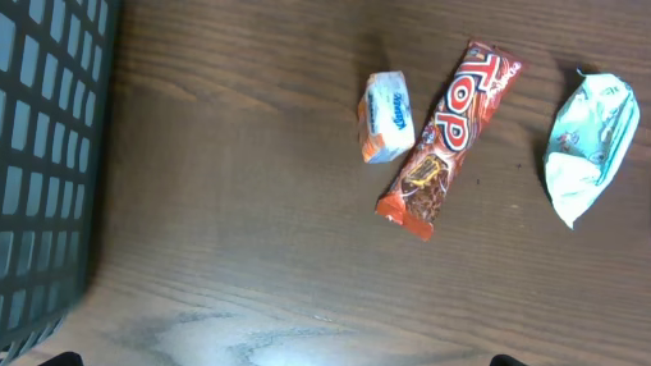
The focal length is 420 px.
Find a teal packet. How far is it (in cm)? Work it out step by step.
Location: (597, 117)
Edge pixels: (553, 132), (619, 165)
Size in the image = √((619 − 553)² + (165 − 132)²) = 74 px
Real size ≈ 5.5 cm
Distance = focal length × real size / size in the image = 420 × 5.5 / 74 = 31.2 cm
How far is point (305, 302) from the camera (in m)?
0.363
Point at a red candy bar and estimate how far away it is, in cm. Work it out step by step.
Location: (409, 204)
Edge pixels: (401, 224), (501, 51)
Size in the image = √((501 − 401)² + (224 − 51)²) = 200 px
Real size ≈ 16.6 cm
Distance = focal length × real size / size in the image = 420 × 16.6 / 200 = 34.9 cm
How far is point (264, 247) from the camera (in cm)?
36.5
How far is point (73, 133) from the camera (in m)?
0.294
